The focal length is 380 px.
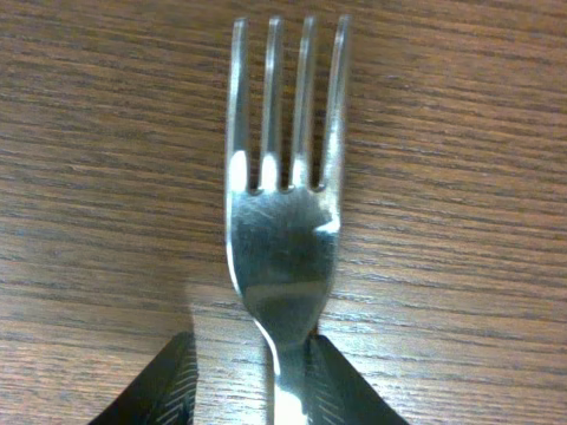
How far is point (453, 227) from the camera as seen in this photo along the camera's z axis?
3.79 inches

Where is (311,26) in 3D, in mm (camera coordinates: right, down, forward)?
(6, -39, 81)

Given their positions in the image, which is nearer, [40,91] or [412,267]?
[40,91]

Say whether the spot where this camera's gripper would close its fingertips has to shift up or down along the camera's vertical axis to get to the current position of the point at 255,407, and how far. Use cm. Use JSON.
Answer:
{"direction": "down", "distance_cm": 1.8}

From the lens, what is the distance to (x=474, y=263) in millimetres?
100

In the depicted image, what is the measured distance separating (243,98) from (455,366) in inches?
3.49

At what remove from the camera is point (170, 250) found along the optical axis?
89 mm

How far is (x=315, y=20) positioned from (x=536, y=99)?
5.3cm

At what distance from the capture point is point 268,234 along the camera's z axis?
8.8 cm

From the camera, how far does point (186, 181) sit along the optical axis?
0.085 meters

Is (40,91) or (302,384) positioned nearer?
(40,91)

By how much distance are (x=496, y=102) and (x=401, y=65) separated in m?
0.024

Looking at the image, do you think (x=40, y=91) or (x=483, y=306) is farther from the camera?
(x=483, y=306)

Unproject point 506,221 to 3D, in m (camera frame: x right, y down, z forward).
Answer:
(0.054, 0.002, 0.098)

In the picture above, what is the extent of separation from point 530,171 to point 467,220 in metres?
0.018

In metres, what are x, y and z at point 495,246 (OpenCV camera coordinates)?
(0.052, 0.008, 0.099)

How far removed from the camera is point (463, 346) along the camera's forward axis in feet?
0.345

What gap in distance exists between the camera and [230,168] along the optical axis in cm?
8.4

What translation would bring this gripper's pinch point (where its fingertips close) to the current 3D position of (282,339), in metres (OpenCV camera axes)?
(0.009, -0.003, 0.001)

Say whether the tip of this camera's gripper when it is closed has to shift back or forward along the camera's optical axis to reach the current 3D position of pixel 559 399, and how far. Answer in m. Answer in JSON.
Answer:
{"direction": "forward", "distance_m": 0.019}

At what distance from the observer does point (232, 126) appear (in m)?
0.082

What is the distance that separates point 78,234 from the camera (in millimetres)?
85

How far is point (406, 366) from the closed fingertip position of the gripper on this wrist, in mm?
43

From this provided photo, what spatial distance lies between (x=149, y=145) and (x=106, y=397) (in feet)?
0.219

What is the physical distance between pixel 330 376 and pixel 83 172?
0.067 metres
